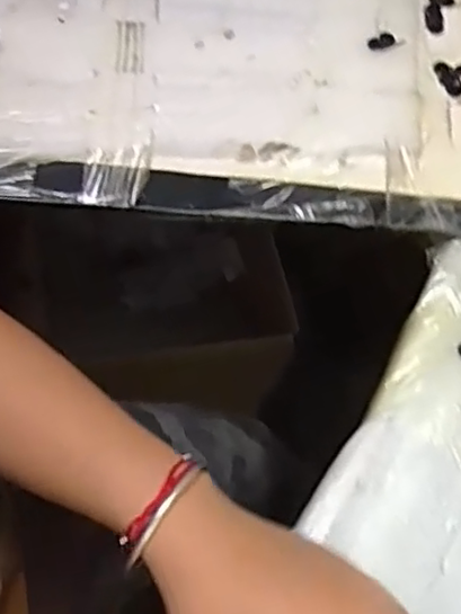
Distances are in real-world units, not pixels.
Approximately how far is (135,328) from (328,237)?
382mm

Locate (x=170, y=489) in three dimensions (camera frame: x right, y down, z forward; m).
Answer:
(-0.027, 0.080, 0.314)

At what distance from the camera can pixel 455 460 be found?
1.261 ft

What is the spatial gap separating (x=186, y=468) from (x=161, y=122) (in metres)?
0.218

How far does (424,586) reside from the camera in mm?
358

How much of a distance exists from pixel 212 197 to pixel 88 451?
6.66 inches

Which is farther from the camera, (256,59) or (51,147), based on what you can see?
(256,59)

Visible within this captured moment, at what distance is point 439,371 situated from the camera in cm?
40.4

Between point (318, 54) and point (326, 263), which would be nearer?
point (318, 54)

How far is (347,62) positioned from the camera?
1.567 feet

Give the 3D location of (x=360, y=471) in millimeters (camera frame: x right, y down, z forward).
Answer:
(65, 83, 376)

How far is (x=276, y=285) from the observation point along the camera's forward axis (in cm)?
116.2

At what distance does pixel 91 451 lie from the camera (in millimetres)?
340

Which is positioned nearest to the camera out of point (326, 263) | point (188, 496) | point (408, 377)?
point (188, 496)

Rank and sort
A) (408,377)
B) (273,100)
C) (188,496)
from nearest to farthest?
(188,496)
(408,377)
(273,100)

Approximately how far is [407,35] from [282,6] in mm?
89

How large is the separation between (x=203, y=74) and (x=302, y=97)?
6.6cm

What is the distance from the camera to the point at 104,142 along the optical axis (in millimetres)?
420

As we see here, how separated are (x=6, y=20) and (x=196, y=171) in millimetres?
173

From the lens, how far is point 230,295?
3.904 feet

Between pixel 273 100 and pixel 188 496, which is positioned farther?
pixel 273 100

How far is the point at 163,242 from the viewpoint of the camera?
118.9 cm

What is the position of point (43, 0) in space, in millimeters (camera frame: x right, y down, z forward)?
(-130, -215, 466)
